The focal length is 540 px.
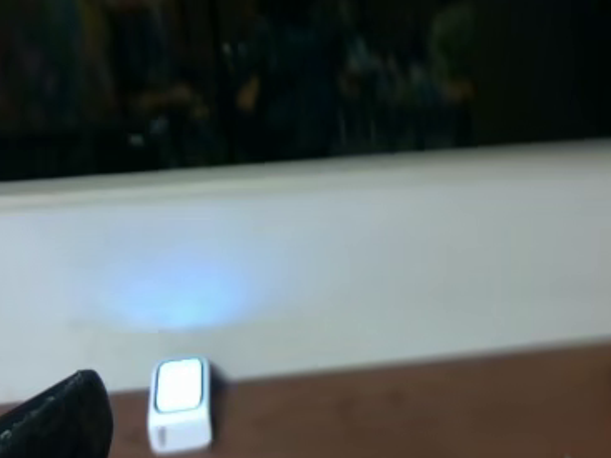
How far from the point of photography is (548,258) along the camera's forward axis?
897mm

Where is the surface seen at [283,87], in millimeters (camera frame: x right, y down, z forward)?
(-31, -217, 828)

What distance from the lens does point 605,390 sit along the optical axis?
88.4 centimetres

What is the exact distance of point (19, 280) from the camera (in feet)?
2.89

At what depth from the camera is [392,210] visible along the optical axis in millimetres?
849

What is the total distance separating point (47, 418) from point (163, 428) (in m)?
0.81

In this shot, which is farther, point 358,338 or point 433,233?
point 358,338

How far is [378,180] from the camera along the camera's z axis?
82.7 cm

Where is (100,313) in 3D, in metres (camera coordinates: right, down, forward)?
(-0.324, 0.135, 0.914)

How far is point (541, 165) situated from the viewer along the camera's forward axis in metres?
0.83

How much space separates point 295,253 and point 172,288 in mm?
205

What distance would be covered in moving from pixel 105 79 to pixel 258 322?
17.74 inches

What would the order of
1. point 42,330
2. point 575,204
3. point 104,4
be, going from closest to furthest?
point 104,4, point 575,204, point 42,330

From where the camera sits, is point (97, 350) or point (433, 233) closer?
point (433, 233)

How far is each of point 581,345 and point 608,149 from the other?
0.39 meters

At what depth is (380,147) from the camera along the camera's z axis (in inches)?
34.14

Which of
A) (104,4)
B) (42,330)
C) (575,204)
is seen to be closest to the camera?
(104,4)

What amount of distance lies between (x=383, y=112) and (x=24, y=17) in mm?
533

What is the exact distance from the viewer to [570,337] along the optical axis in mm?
974

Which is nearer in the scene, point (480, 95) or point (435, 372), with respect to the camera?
point (480, 95)

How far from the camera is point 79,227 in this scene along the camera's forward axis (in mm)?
847

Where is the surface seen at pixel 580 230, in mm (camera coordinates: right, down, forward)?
(469, 4, 873)

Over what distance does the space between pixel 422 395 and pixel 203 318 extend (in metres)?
0.39
